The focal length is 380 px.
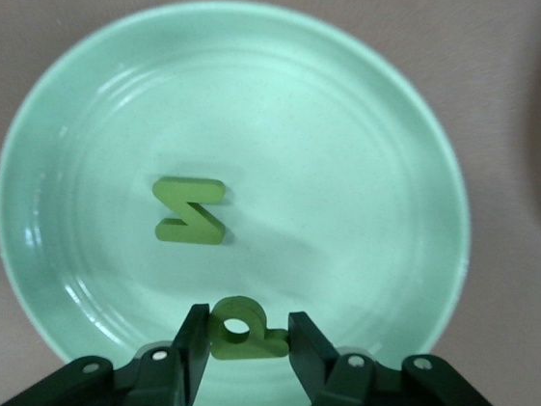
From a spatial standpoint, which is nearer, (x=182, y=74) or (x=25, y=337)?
(x=182, y=74)

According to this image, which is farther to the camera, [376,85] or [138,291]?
[138,291]

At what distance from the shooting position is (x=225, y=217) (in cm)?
17.6

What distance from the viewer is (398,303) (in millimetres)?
179

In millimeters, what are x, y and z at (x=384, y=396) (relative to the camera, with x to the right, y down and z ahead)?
(31, 53, 102)

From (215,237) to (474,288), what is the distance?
131mm

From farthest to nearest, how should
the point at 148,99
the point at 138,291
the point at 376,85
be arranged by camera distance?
1. the point at 138,291
2. the point at 148,99
3. the point at 376,85

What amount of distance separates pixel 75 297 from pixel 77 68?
11.1cm

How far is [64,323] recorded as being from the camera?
0.183m

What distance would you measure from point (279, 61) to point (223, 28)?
0.97 inches

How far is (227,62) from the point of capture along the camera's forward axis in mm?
149

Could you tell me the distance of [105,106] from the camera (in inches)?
6.13

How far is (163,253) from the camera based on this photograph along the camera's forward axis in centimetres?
18.5

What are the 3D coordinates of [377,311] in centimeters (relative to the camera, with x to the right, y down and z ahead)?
(5.3, 5.4, 18.5)

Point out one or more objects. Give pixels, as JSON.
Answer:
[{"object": "small green letter", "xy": [243, 330]}]

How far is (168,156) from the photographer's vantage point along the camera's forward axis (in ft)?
0.550

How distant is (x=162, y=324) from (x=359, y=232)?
4.49 inches

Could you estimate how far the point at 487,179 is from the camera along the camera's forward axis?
0.166 m
